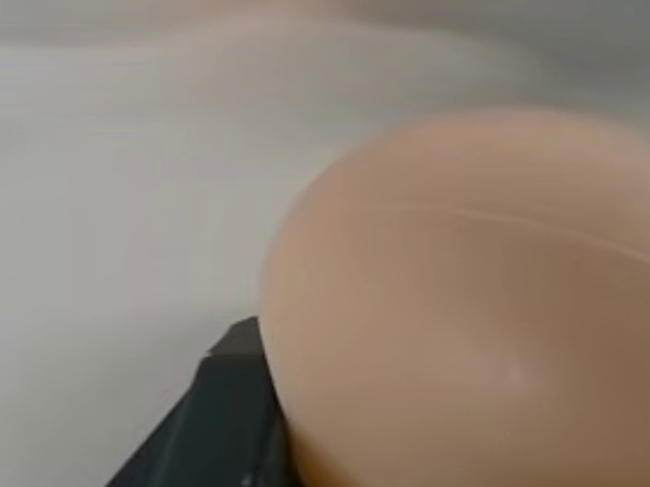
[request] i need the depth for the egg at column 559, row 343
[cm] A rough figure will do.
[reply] about 6 centimeters
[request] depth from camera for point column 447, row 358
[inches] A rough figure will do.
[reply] about 3 inches
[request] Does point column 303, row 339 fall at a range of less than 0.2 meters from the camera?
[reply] yes
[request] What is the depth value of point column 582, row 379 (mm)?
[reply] about 64 millimeters
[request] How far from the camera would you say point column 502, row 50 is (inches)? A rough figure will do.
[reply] about 5 inches
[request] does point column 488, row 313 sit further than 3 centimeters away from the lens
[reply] yes
